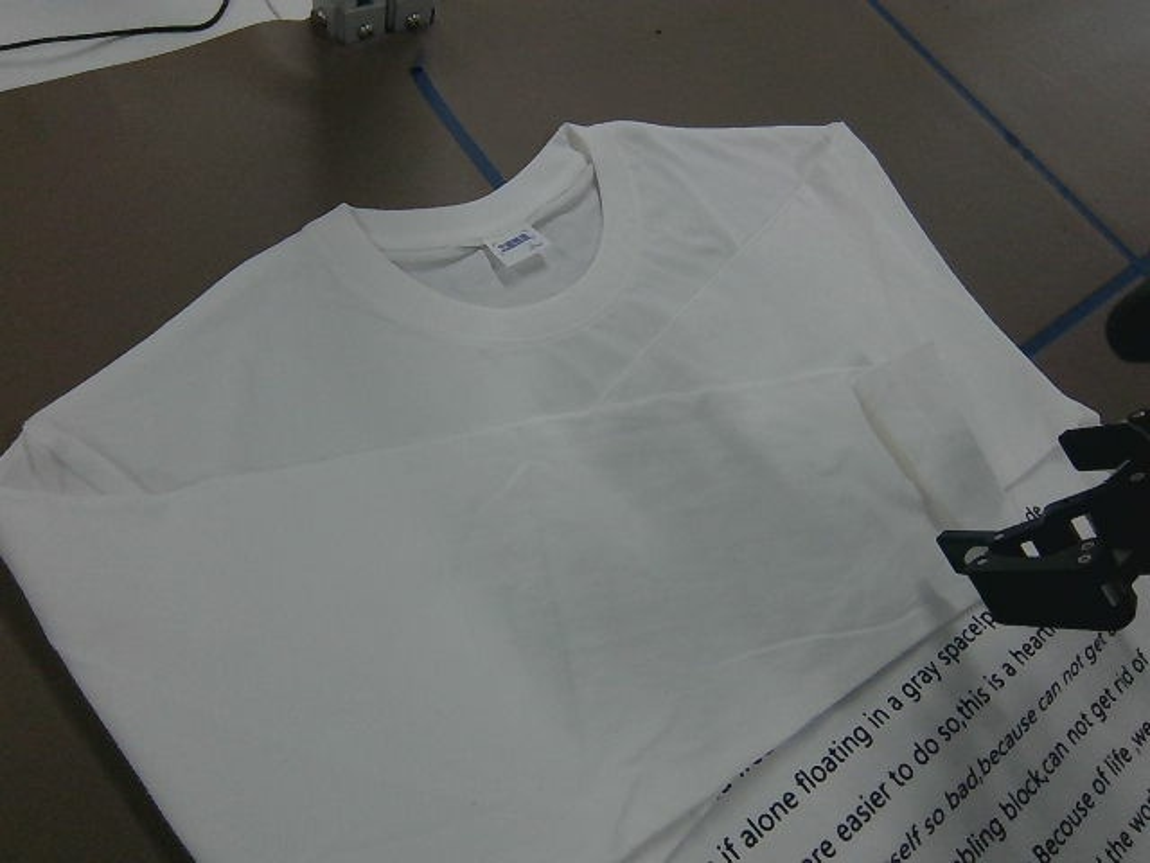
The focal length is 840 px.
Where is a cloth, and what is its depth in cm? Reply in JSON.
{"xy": [437, 552], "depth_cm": 36.5}
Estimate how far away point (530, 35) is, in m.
0.547
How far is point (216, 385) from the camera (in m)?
0.376
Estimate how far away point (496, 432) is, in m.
0.400
